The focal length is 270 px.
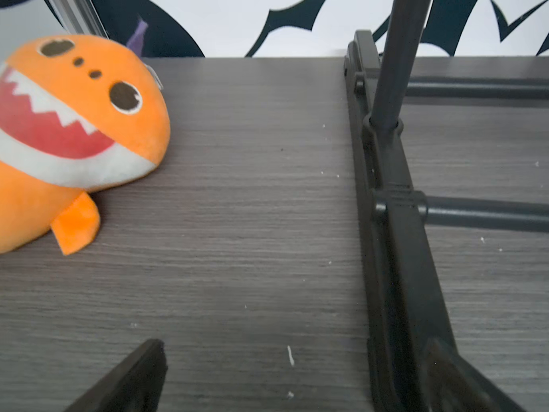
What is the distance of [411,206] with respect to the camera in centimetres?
16.3

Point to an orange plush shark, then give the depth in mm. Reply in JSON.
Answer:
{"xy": [53, 140], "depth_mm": 189}

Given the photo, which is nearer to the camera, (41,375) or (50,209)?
(41,375)

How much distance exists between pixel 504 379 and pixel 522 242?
0.098 m

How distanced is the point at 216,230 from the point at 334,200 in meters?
0.097

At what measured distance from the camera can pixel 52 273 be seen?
0.197 metres

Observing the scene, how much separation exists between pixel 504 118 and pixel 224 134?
0.300 m

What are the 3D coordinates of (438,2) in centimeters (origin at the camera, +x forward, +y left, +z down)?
(35.1, -22.2, -25.8)

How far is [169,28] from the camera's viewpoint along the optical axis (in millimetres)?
400

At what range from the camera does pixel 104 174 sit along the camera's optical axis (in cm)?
21.6

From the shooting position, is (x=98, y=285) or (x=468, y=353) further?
(x=98, y=285)

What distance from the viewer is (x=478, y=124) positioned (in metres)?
0.271

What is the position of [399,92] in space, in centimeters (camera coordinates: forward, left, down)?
(19.3, -9.2, -7.8)

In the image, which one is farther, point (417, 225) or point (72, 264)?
point (72, 264)

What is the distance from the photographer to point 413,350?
116 mm

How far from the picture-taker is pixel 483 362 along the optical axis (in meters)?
0.144

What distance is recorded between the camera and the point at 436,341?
87 mm

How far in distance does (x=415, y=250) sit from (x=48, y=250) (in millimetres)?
256
